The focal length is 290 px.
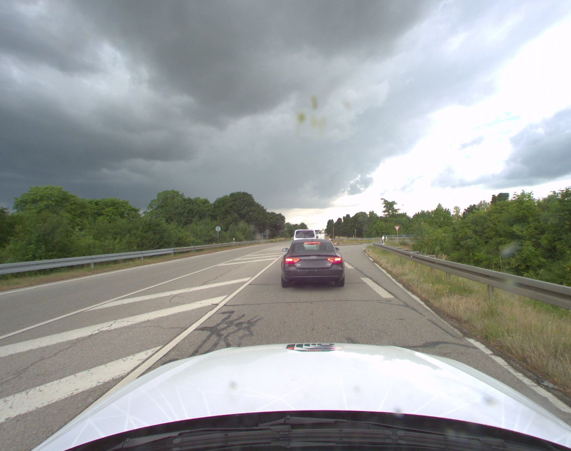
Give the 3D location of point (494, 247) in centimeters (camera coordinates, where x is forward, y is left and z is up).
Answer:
(2037, -1525, -161)

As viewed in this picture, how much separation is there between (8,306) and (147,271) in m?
6.45

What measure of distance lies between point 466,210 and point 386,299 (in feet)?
250

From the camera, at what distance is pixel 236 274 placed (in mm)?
11529

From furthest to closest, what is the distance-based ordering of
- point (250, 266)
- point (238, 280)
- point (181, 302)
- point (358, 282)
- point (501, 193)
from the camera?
point (501, 193) → point (250, 266) → point (238, 280) → point (358, 282) → point (181, 302)

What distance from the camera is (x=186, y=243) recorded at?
2704 cm

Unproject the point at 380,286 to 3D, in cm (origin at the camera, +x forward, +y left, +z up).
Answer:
(832, -278, -174)

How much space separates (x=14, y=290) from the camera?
363 inches

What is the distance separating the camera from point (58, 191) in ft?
134

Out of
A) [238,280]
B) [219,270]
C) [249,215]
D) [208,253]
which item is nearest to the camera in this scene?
[238,280]

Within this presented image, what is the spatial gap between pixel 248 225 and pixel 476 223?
50035 mm

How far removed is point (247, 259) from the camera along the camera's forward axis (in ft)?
62.8

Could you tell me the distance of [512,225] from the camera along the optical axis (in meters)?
20.0

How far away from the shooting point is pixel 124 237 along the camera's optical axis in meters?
20.2

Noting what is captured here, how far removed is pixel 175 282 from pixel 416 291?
7417mm

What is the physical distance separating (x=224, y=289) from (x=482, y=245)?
72.5 ft

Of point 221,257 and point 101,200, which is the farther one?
point 101,200

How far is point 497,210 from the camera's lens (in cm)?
2222

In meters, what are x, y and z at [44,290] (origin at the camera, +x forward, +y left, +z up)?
(9.12, 7.03, -1.89)

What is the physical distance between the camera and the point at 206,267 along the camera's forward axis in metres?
14.6

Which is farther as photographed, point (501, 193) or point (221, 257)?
point (501, 193)

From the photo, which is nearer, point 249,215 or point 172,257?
point 172,257

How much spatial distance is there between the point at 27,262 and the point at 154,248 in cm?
904
